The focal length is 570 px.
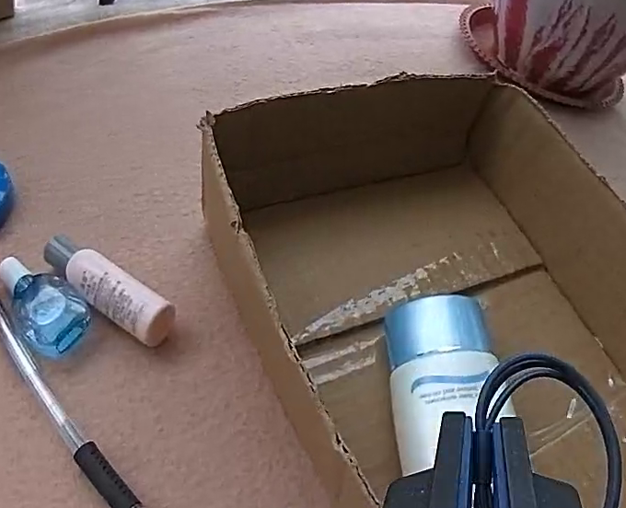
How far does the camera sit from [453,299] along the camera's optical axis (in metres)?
0.230

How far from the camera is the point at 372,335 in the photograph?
24.6 centimetres

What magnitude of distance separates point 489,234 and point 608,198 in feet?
0.223

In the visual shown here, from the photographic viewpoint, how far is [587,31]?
1.088 feet

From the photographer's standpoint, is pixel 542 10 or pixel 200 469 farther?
pixel 542 10

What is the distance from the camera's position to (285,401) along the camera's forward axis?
8.40 inches

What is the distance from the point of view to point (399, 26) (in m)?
0.427

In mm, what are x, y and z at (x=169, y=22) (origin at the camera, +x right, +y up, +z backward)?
(-113, 165, -384)

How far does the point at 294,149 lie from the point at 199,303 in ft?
0.270

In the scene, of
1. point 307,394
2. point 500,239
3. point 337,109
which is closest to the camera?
point 307,394

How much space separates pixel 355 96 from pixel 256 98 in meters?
0.105

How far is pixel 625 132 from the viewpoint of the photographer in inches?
15.57

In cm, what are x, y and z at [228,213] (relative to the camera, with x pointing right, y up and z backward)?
(-3.1, 1.4, -20.3)

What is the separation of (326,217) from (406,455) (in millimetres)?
129

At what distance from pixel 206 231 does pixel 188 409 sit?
0.091 meters

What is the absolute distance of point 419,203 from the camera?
0.977 feet

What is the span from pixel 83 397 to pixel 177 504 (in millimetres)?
59

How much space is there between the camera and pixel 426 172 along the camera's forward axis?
314 mm

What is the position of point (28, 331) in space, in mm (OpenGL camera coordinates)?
(-124, -30, -219)

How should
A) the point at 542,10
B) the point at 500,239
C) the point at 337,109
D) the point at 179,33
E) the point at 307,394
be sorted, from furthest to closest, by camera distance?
the point at 179,33 → the point at 542,10 → the point at 500,239 → the point at 337,109 → the point at 307,394

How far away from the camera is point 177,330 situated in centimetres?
24.2

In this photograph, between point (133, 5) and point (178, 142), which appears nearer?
point (178, 142)

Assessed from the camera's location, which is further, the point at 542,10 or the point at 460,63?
the point at 460,63
